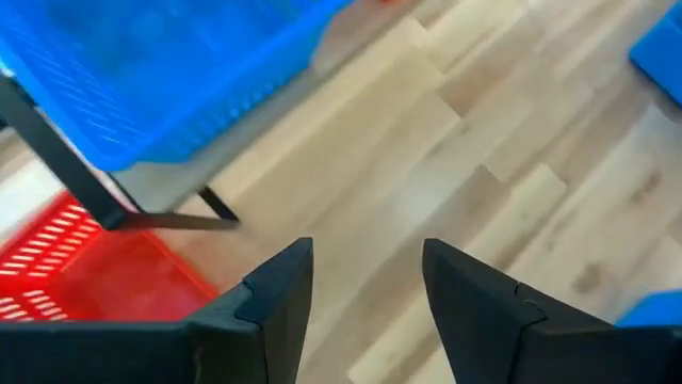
Prompt: To aim at the red basket at (83, 272), where should the TCP go, across and up or down?
Response: left by 23.1 cm / down by 10.6 cm

Prompt: Tell me whether the jaws would still fall short of the red basket at (83, 272) once pushed 7 cm along their axis. Write 1 for yes and 0 for no.
Response: 1

Prompt: tcp to the blue basket at (143, 70) along the approach axis, how far
Response: 8.7 cm

Prompt: What lateral correction lines the TCP up with the blue basket at (143, 70)?
Response: left by 11.2 cm

Prompt: how far up or down should you move the gripper, in its own frame, to line up on the blue basket at (143, 70)?
Response: up by 5.5 cm

